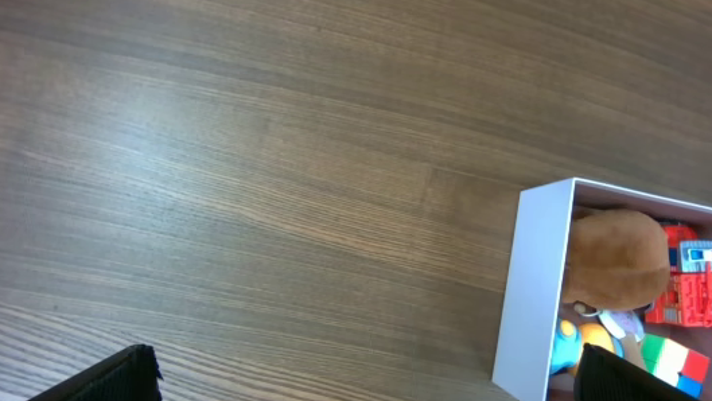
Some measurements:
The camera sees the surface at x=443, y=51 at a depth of 17.6 inches.
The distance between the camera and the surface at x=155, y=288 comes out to 15.5 inches.
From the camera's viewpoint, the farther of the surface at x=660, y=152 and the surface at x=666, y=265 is the surface at x=660, y=152.
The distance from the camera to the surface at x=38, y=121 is 15.8 inches.
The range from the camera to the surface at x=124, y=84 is 16.3 inches.
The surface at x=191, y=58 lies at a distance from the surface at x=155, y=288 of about 8.6 inches.
